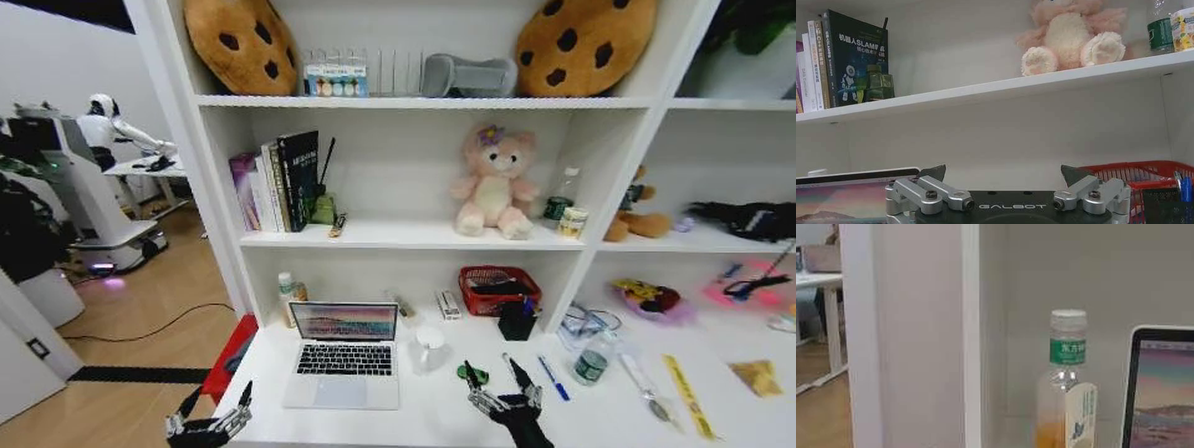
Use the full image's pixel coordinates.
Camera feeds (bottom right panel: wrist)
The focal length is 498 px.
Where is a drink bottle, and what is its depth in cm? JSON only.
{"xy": [1067, 404], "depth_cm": 54.2}
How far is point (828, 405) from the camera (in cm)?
305.1
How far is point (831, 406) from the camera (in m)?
3.027
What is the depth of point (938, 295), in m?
0.789
